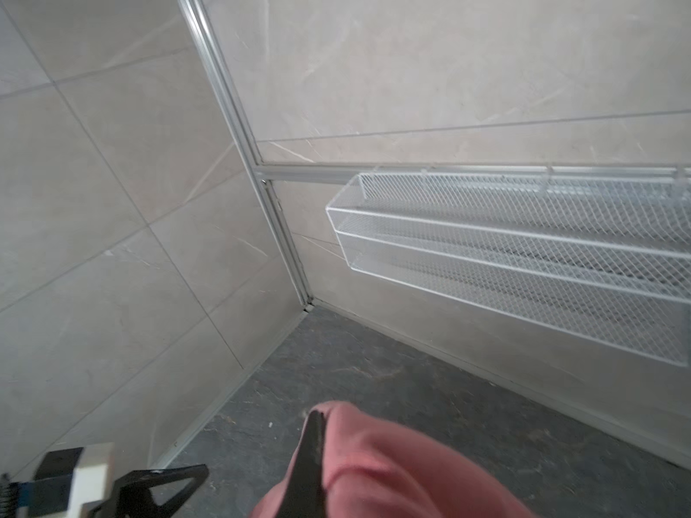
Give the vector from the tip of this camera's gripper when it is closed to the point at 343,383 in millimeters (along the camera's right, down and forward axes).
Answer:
(0, 224, 591)

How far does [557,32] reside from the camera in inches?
11.96

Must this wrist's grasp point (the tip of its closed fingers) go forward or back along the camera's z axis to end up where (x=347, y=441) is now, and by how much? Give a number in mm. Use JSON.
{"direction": "back", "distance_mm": 17}

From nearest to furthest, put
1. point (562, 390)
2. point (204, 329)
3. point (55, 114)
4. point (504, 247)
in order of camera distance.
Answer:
point (504, 247) < point (55, 114) < point (562, 390) < point (204, 329)

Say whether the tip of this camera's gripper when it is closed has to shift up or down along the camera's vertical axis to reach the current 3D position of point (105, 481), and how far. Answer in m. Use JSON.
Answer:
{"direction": "down", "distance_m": 0.114}

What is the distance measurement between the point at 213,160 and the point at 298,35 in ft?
1.100

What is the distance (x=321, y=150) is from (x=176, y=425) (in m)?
0.725

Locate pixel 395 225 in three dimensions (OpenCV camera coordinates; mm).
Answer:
(76, -47, 452)

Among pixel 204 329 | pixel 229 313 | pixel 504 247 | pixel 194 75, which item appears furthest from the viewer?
pixel 229 313

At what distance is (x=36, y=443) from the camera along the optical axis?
20.25 inches

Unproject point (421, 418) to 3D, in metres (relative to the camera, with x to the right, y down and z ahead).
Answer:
(0.151, 0.300, 0.587)

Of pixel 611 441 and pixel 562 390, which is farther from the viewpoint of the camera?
pixel 562 390

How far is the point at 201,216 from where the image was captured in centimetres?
67.9

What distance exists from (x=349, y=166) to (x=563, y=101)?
12.94 inches

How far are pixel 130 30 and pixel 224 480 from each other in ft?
2.731

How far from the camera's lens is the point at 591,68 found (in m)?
0.304

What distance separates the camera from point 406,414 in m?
0.601

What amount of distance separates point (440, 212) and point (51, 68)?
65.7 centimetres

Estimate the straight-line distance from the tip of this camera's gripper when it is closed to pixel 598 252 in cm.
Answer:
35.0

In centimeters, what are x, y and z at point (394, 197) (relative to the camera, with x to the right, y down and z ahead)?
(8.1, -9.8, 50.0)

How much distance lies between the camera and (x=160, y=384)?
2.205 ft

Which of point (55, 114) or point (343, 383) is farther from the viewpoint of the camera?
point (343, 383)

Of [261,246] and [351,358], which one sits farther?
[261,246]

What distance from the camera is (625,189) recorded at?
0.322 metres

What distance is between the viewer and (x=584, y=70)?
30.8 centimetres

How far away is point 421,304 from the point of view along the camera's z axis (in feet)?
2.185

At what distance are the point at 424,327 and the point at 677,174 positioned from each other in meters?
0.487
